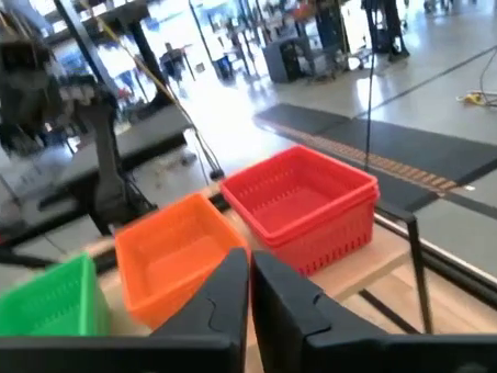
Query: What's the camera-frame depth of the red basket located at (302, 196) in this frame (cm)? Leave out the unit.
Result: 44.4
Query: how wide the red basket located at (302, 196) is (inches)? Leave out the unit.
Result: 4.7
